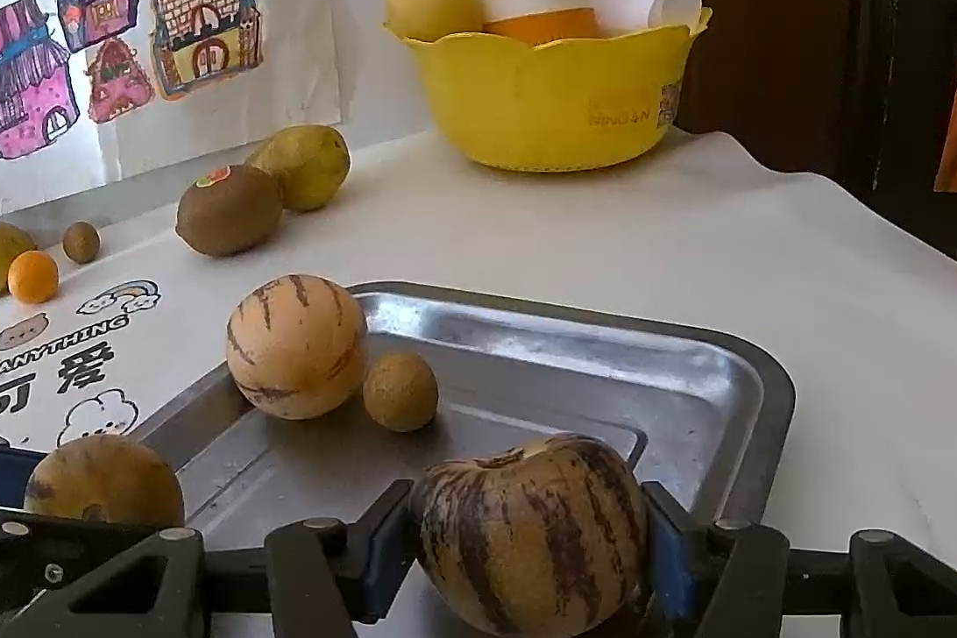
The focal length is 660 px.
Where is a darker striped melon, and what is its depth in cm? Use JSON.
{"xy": [531, 537], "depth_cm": 10.9}
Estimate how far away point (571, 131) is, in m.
0.373
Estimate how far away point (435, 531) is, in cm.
11.7
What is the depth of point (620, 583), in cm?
11.3
